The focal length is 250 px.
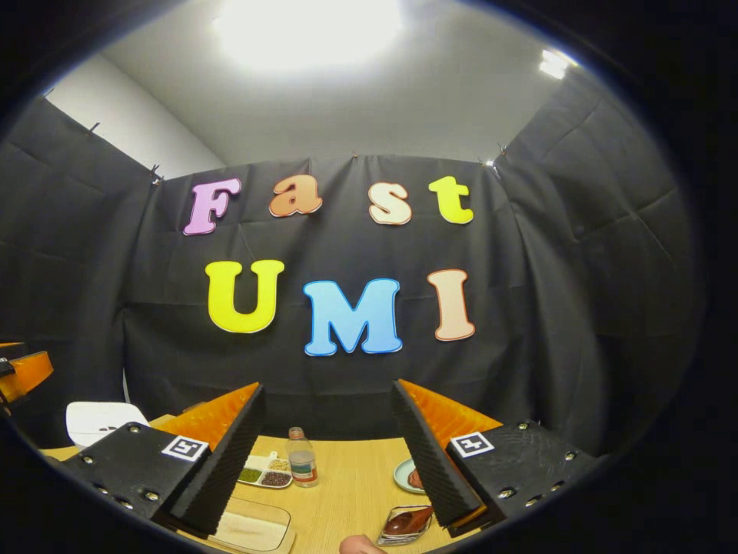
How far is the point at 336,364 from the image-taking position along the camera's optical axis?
2.660ft

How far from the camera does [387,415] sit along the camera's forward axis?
2.472ft

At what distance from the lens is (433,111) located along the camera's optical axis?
180.3 centimetres

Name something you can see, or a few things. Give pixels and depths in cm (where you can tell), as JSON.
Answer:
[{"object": "small wire chopstick holder", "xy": [391, 538]}, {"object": "small bottle", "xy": [301, 462], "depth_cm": 35.4}]

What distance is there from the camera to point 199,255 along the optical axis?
2.758ft

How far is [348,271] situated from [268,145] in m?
2.331

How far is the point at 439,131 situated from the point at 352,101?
95.9 cm

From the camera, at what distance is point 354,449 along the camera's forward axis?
1.884ft

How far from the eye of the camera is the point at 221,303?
2.652 ft

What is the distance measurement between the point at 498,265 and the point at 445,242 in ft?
0.850

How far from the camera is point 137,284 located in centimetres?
75.0

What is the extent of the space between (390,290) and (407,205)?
44.2 centimetres

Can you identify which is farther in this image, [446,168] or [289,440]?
[446,168]

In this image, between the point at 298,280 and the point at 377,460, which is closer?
the point at 377,460

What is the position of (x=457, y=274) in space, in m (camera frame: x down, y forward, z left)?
(-0.013, 0.938, -0.353)

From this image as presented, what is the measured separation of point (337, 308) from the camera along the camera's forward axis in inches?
34.40

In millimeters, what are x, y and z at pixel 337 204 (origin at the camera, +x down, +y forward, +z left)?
(-353, 1010, 128)

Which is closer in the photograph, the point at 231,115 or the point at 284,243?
the point at 284,243
